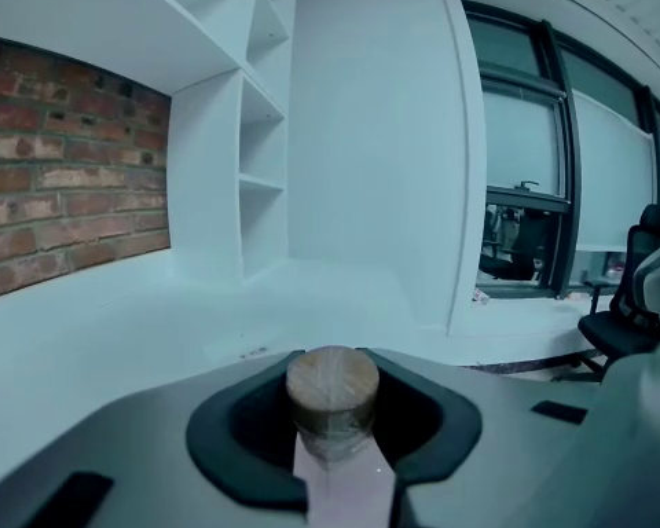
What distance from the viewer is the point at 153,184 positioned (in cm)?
44.8

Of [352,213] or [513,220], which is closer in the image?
[352,213]

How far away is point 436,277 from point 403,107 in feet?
2.570

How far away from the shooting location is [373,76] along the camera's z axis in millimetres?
726

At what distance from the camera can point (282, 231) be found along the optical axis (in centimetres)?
68.0

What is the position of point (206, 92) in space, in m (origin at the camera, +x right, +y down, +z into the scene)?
(-0.286, -0.396, 0.348)

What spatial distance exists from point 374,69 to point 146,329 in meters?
1.200

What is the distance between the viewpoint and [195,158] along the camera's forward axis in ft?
1.288

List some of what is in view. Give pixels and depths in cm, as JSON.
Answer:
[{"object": "small bottle", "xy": [332, 400], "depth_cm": 7.6}]

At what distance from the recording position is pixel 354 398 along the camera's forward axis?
0.249ft

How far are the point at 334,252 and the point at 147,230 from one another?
70.6cm

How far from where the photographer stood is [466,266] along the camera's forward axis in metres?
0.878

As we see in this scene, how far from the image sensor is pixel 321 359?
0.294ft

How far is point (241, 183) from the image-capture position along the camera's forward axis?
1.480 ft

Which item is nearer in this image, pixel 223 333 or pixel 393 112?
pixel 223 333

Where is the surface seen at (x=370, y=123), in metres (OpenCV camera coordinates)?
(0.180, -0.610, 0.782)

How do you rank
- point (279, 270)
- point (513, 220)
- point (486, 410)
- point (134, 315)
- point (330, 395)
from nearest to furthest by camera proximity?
point (486, 410) < point (330, 395) < point (134, 315) < point (279, 270) < point (513, 220)

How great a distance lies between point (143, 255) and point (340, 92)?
968 millimetres
